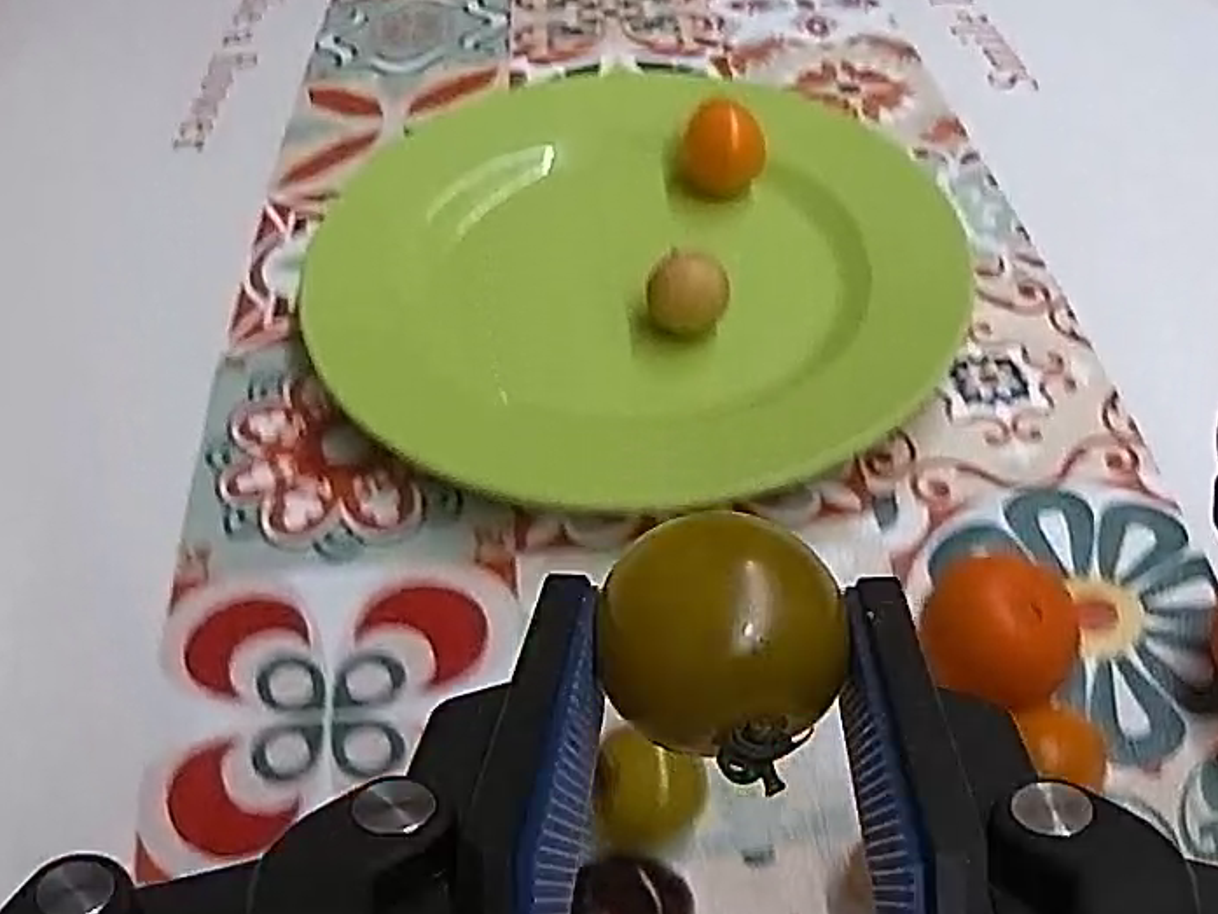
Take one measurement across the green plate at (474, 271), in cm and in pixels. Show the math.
Actual span ~ 21.4 cm
Opposite edges: (299, 293), (970, 293)
Span in pixels = 970 - 299 = 671 px
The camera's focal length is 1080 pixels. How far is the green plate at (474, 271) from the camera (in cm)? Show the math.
Distance from the camera = focal length * actual span / span in pixels = 1080 * 21.4 / 671 = 34.4 cm
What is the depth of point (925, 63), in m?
0.488
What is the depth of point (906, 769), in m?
0.084
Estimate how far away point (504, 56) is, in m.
0.481
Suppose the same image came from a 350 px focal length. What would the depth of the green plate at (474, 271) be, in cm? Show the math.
Distance from the camera = focal length * actual span / span in pixels = 350 * 21.4 / 671 = 11.2 cm
